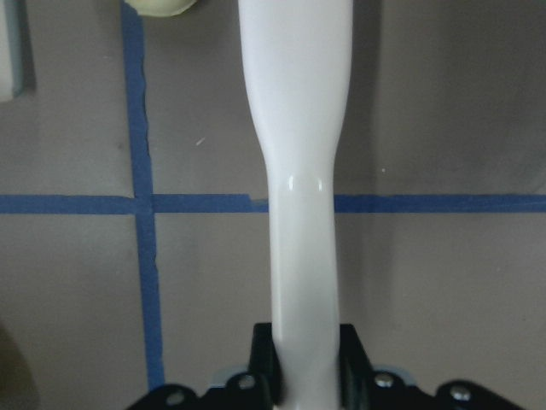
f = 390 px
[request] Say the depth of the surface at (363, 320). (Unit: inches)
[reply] 8.9 in
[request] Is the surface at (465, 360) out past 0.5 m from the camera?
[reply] No
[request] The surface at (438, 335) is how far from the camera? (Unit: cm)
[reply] 23.0 cm
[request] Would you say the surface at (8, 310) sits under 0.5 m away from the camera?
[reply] Yes
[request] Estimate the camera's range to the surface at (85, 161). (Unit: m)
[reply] 0.200 m
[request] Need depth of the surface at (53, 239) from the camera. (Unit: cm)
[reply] 20.8 cm
